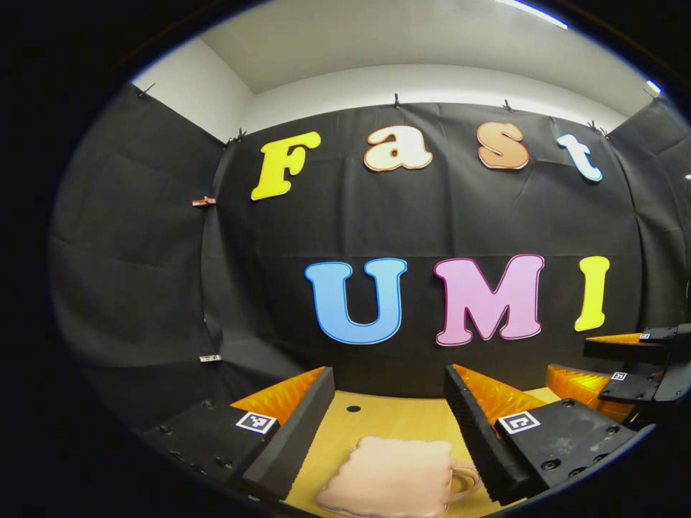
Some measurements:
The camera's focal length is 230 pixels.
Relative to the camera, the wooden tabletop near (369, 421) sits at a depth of 633 mm.
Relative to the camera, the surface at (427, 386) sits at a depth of 695 mm.
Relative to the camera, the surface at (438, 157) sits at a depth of 683 mm.
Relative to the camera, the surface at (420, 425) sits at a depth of 554 mm.
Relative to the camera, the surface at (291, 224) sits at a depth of 840 mm.
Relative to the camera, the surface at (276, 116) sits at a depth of 1042 mm.
